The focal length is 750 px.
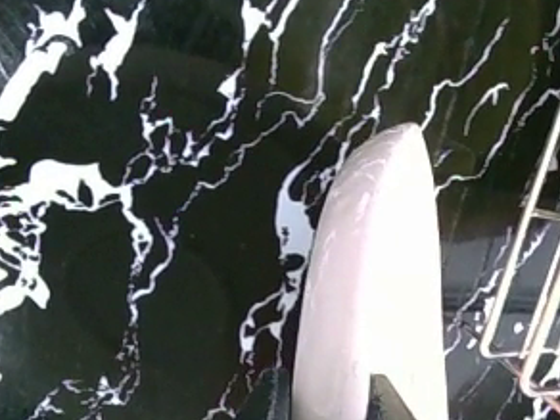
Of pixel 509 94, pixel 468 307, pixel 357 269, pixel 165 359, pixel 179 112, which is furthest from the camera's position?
pixel 468 307

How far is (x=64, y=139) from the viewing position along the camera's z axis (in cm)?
20.5

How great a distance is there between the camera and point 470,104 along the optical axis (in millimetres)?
289

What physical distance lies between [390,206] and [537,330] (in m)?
0.180

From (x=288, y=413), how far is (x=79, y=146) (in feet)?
0.371

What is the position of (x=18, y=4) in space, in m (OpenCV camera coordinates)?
(-0.062, -0.049, 0.189)

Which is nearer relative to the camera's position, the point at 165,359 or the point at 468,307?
the point at 165,359

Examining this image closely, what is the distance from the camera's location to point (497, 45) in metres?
0.288

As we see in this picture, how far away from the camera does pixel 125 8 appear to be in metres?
0.204

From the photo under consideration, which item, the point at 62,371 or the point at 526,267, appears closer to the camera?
the point at 62,371

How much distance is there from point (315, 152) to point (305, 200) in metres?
0.017

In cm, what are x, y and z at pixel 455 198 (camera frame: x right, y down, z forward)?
(7.1, -0.5, 30.1)

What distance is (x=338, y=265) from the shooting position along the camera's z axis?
0.438ft

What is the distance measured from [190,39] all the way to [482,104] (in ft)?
0.425

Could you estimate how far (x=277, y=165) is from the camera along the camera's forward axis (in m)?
0.246

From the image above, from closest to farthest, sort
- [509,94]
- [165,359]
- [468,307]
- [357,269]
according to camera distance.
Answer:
1. [357,269]
2. [165,359]
3. [509,94]
4. [468,307]

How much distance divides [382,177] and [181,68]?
0.089m

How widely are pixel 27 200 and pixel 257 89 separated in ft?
0.246

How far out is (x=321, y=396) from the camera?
12.0cm

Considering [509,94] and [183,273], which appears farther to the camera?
[509,94]

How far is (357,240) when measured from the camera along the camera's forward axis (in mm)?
136

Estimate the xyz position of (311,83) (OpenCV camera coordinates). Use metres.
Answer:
(0.011, -0.040, 0.245)

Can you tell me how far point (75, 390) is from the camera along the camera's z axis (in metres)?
0.229
